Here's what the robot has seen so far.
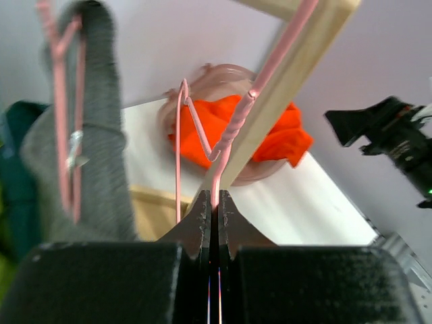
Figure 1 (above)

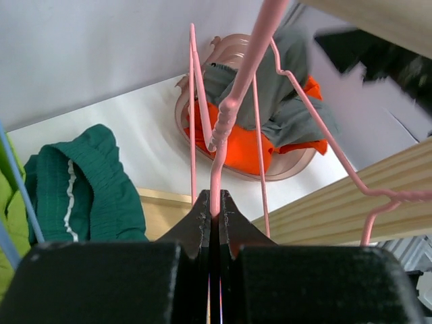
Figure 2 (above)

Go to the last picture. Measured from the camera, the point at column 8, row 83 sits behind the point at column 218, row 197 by 0.315 m.
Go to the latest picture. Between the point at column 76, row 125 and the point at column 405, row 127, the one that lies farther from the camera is the point at column 405, row 127.
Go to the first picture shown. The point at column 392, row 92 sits 0.711 m from the camera.
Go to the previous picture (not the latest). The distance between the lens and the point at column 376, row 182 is 0.828 m.
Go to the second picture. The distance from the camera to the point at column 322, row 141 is 0.654 m.
